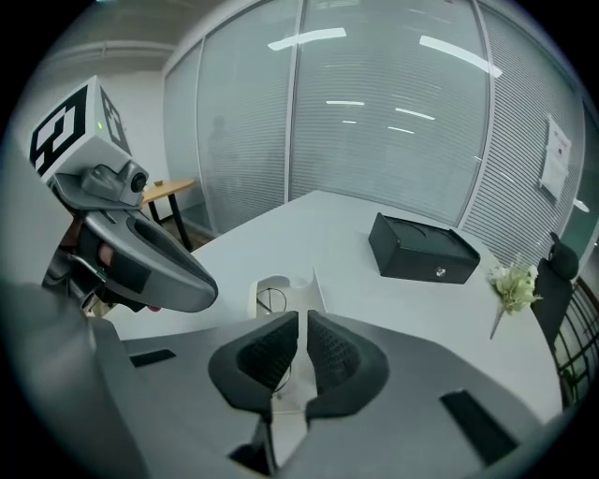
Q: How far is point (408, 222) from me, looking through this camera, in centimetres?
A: about 31.6 centimetres
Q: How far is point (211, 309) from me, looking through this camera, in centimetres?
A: about 18.1 centimetres
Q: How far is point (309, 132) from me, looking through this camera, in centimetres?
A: about 74.6 centimetres
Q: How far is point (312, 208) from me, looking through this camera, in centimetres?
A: about 56.7 centimetres
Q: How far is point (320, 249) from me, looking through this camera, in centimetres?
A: about 32.6 centimetres
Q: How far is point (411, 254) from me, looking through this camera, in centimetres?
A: about 21.8 centimetres
